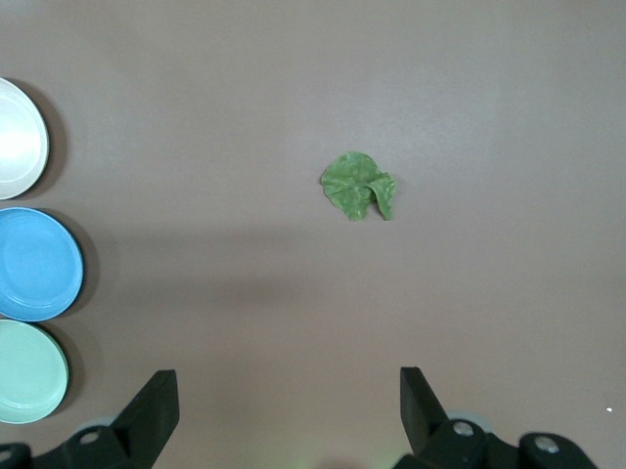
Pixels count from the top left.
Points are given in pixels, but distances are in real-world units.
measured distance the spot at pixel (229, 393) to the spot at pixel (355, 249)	13.6 inches.
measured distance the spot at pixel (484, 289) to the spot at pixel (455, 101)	12.3 inches.
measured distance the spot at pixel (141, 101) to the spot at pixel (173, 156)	4.0 inches.
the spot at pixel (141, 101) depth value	24.1 inches.
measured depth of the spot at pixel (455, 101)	23.2 inches.
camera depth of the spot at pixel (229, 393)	26.8 inches.
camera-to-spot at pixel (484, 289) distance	24.9 inches.
